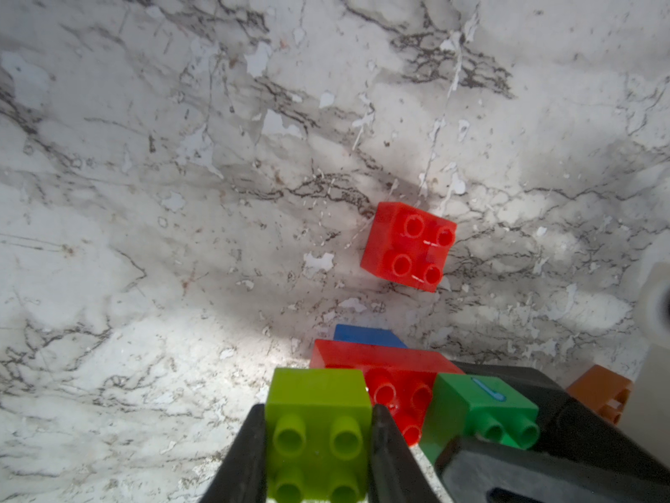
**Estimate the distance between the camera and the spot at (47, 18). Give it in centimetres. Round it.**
9

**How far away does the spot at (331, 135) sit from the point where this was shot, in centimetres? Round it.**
13

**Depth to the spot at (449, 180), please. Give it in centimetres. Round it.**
15

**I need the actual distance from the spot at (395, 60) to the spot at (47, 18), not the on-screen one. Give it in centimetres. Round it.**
13

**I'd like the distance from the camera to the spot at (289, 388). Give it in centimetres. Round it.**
8

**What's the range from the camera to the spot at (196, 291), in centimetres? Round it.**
12

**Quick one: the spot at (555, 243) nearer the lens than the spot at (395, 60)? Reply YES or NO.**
NO

